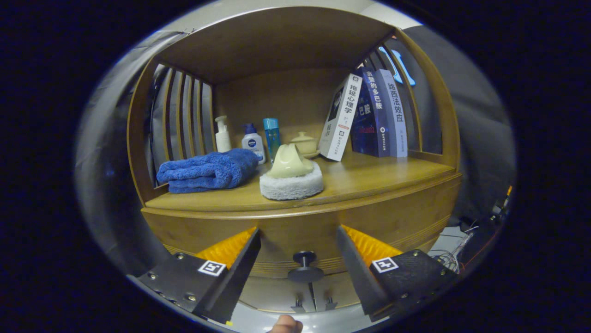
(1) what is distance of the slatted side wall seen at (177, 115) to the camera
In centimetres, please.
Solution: Roughly 24.6 centimetres.
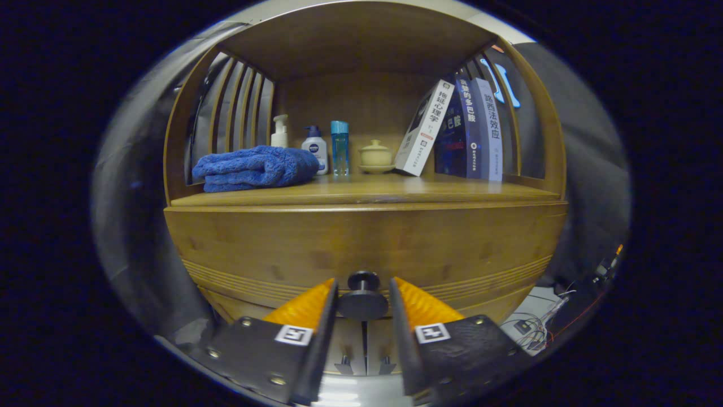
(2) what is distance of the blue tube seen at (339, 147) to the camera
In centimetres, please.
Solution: Roughly 38.5 centimetres.
